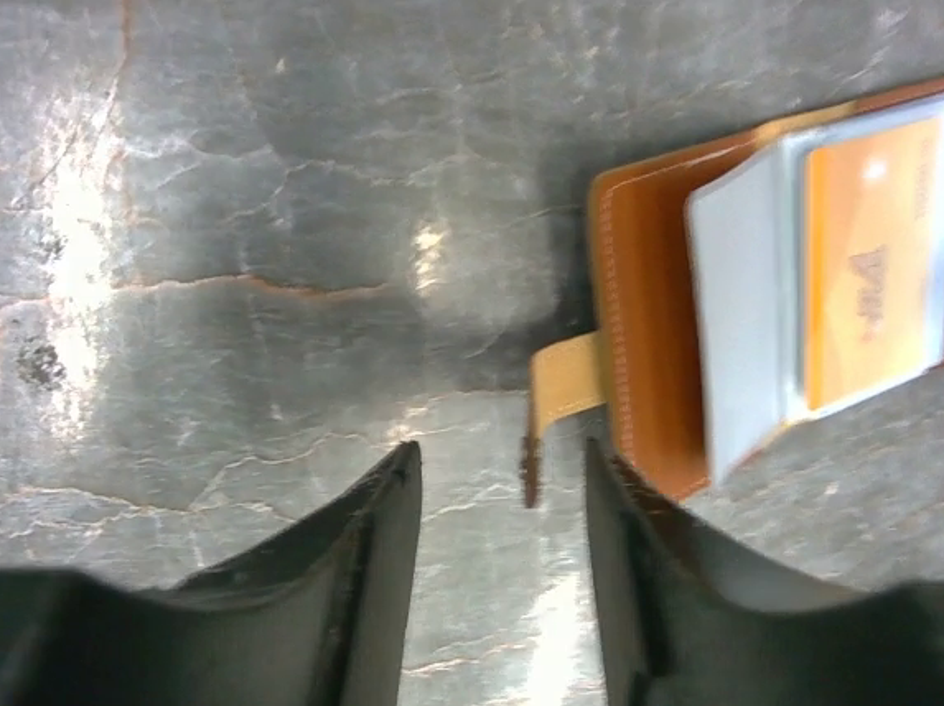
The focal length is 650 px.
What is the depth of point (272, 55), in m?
0.133
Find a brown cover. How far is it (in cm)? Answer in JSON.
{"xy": [638, 234], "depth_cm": 16.3}
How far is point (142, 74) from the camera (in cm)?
12.5
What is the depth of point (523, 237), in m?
0.168
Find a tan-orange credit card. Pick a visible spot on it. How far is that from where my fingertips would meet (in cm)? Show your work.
Where the fingertips would meet: at (501, 462), depth ~ 14.9 cm
Tan-orange credit card: at (869, 185), depth ~ 19.4 cm
Forward = object depth - fingertip depth = 19.4 - 14.9 = 4.5 cm
Right of the fingertips ~ 11.0 cm
Down from the fingertips ~ -7.8 cm
Straight-line distance = sqrt(forward**2 + right**2 + down**2) = sqrt(4.5**2 + 11.0**2 + (-7.8)**2) = 14.2 cm
